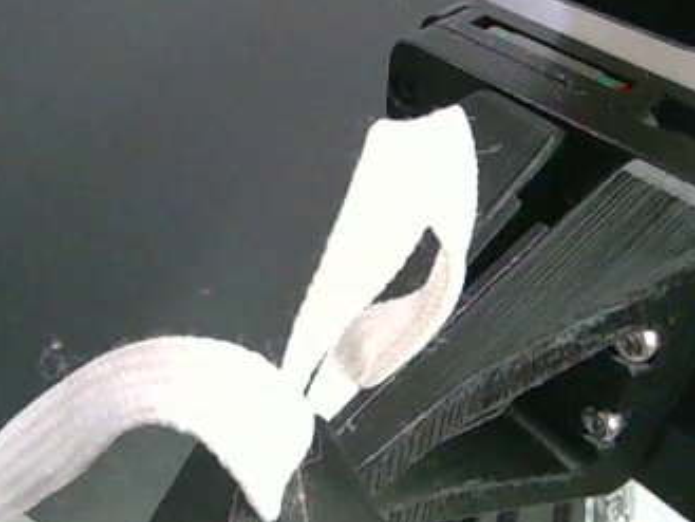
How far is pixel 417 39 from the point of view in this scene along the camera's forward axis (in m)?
0.15

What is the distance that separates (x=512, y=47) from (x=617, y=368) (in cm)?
6.0

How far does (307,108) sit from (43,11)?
0.14 meters

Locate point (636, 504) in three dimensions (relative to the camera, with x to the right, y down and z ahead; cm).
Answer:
(13.5, 11.3, 41.9)

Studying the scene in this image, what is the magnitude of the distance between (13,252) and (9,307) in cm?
2.1

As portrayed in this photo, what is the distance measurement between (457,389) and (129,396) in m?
0.05

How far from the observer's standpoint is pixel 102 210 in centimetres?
30.3

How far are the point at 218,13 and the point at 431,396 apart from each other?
1.117ft

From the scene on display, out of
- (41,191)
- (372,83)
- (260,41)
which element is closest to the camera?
(41,191)

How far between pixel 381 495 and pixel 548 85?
2.89 inches

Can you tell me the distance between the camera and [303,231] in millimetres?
373

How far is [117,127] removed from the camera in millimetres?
328

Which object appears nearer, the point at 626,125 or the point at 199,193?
the point at 626,125

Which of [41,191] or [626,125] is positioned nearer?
[626,125]

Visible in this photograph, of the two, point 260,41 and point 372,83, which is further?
point 372,83

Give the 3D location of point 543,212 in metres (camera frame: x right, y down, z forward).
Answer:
(0.034, -0.009, 0.148)

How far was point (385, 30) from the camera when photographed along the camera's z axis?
0.53 metres

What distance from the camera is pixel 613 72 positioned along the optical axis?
150 mm

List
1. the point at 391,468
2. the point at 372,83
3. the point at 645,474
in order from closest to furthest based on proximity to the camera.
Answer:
1. the point at 391,468
2. the point at 645,474
3. the point at 372,83

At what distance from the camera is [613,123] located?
0.453ft

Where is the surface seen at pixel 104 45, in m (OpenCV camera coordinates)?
(-0.106, -0.094, 0.348)

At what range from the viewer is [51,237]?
0.28m

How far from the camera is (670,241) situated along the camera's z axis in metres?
0.12
